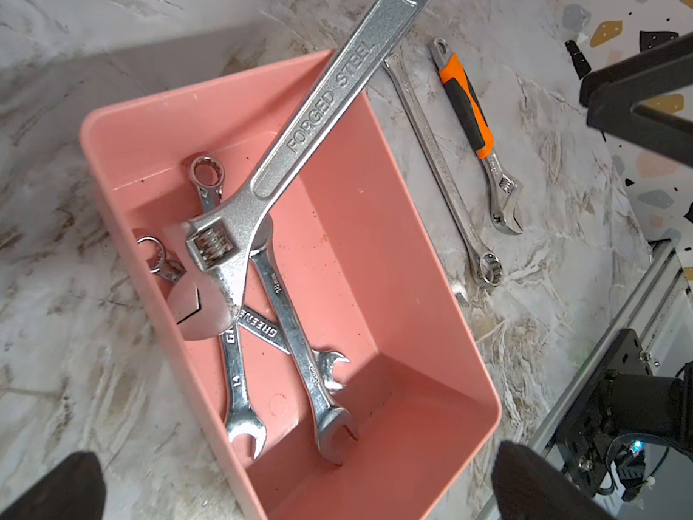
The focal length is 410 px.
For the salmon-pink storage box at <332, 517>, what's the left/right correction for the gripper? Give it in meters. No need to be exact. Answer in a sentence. Measured left/right from the fingertips, the salmon-pink storage box sits 0.02 metres to the right.
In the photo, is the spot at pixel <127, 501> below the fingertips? Yes.
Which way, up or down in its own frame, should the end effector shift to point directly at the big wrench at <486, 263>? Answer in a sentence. To aim directly at the big wrench at <486, 263>, the end effector must shift, in its own frame, down.
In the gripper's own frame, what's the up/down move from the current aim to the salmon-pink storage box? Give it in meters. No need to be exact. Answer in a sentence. Measured in the wrist cam image, the salmon-pink storage box's vertical distance from the end effector's aim line is 0.15 metres down.
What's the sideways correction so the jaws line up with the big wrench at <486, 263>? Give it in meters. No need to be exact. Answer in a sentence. The left/right displacement of the big wrench at <486, 263> relative to the tool tip is 0.18 metres to the right.
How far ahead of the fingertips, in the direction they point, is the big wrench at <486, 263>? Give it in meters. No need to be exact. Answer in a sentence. In the gripper's forward direction, the gap from the tips to the big wrench at <486, 263> measures 0.28 metres.
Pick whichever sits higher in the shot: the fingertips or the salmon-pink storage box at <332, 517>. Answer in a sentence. In the shot, the fingertips appear higher than the salmon-pink storage box at <332, 517>.
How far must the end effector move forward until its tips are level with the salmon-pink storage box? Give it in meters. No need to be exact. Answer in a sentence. Ignoring sideways offset, the salmon-pink storage box is ahead of the fingertips along the tool axis by 0.08 metres.
